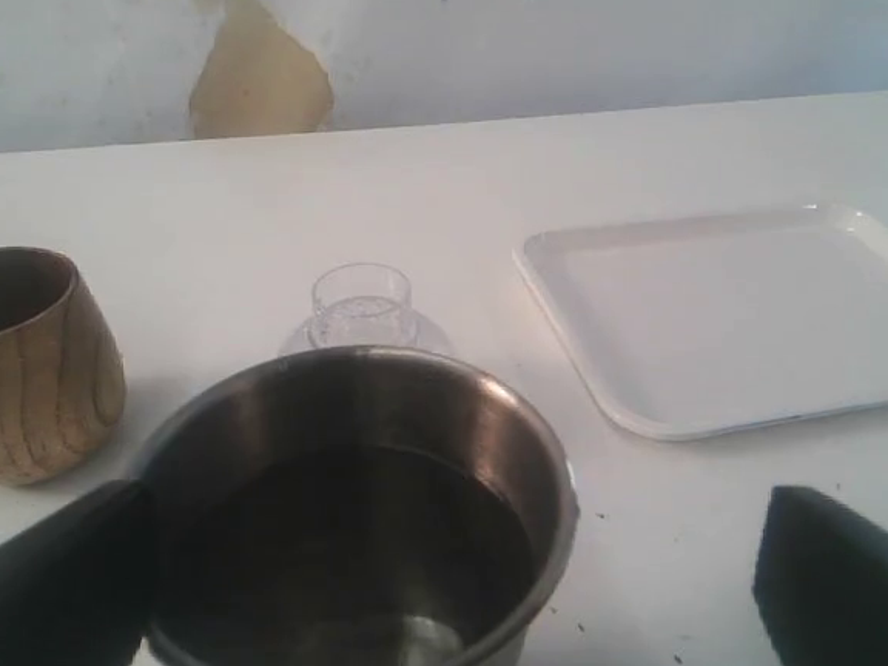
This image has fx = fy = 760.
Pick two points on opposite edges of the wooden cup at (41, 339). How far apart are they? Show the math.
True span: about 9.3 cm
Endpoints: (41, 250), (41, 481)
Span in pixels = 481 - 250 = 231 px
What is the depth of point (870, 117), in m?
0.679
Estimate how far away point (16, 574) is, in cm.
8.6
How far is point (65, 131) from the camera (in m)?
0.604
